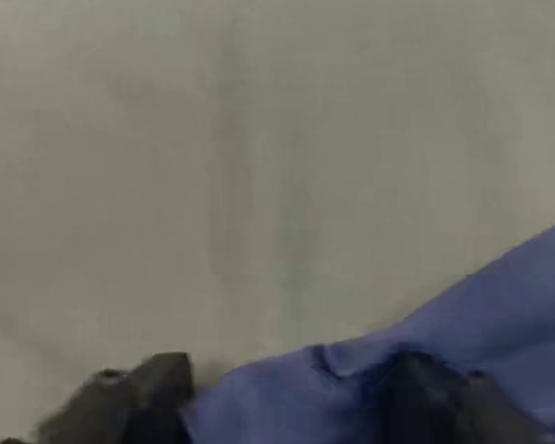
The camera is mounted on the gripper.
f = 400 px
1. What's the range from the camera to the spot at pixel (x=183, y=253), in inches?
5.2 in
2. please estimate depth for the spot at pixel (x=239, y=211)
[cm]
13.8 cm
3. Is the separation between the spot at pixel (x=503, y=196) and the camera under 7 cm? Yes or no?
no
